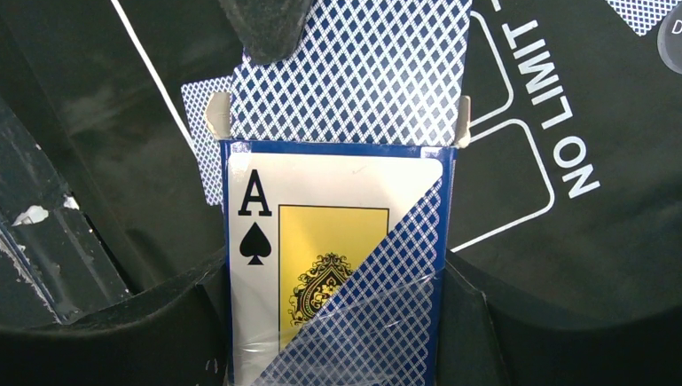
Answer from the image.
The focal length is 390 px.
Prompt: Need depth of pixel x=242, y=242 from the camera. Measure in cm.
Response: 11.0 centimetres.

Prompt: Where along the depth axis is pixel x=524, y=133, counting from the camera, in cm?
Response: 26.7 centimetres.

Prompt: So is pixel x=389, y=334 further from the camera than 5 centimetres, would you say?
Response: Yes.

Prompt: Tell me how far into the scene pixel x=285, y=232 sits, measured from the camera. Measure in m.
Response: 0.109 metres.

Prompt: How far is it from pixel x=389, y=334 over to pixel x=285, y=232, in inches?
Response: 1.7 inches.

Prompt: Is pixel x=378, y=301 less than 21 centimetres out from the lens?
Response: Yes.

